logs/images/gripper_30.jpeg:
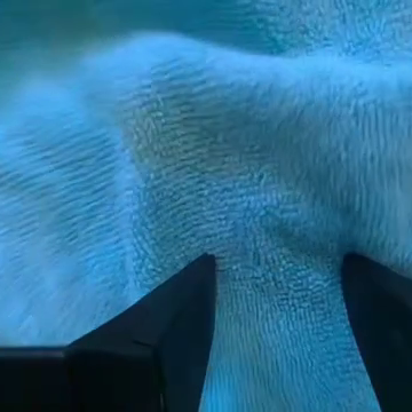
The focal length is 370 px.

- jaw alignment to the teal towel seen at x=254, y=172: 0.9 cm left / 2.8 cm up
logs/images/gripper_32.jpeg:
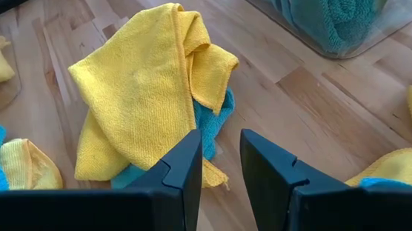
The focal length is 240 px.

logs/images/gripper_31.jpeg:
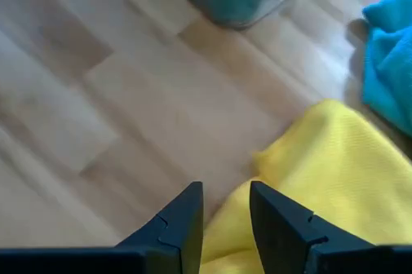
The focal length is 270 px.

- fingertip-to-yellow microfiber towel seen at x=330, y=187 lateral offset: 6.7 cm right
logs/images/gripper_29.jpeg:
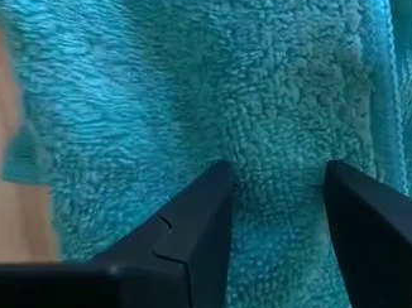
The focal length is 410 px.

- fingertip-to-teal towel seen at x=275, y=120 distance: 1.6 cm
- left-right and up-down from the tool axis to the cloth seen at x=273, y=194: 0.3 cm left / 0.3 cm down
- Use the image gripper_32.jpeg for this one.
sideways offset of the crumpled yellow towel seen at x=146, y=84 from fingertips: 6.4 cm left
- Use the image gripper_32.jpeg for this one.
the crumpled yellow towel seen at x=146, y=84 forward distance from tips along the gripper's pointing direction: 13.1 cm
